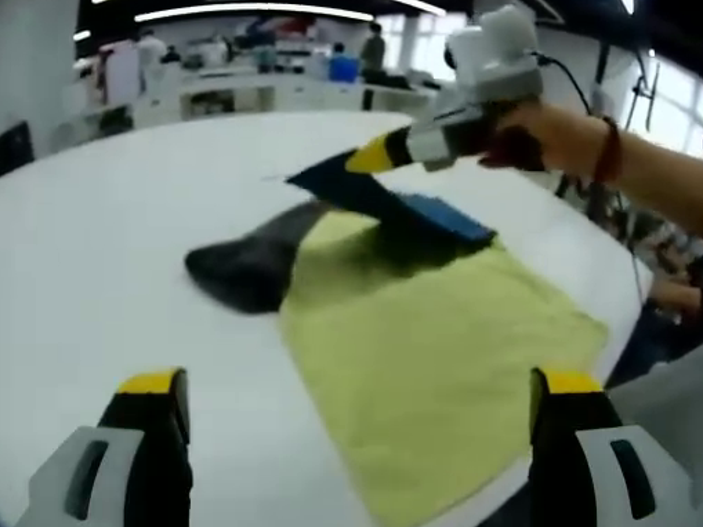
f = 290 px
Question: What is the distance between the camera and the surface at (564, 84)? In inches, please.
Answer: 118.9

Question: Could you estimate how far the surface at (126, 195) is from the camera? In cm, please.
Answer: 42.1

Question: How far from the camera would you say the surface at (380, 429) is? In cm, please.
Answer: 19.8

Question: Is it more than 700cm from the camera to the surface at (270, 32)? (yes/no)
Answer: No.

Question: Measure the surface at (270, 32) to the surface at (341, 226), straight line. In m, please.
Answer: 6.363

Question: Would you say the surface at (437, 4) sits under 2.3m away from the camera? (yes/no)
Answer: No.

